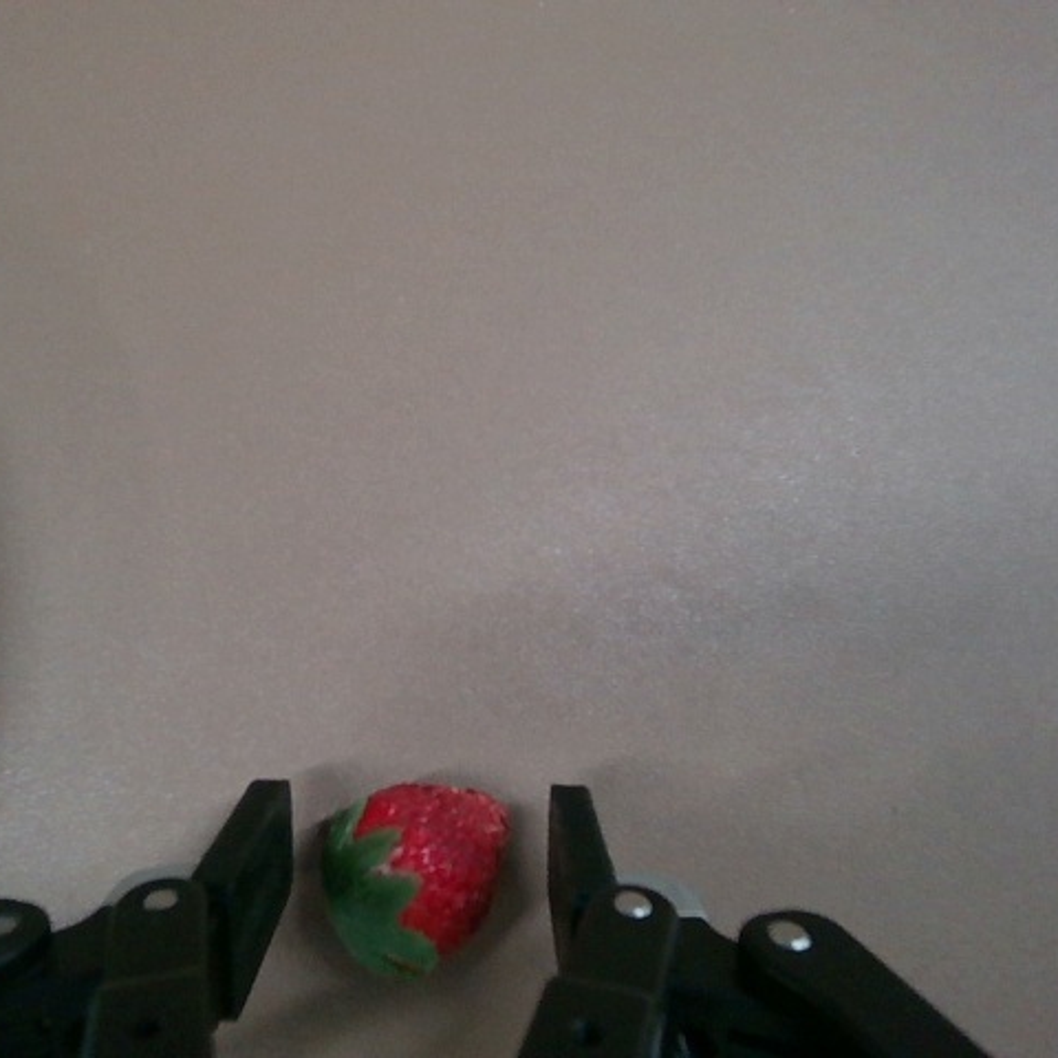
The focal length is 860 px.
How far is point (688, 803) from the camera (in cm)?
17.1
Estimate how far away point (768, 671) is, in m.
0.179
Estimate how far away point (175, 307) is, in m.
0.186
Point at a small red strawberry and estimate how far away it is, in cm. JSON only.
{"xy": [413, 854], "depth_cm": 14.1}
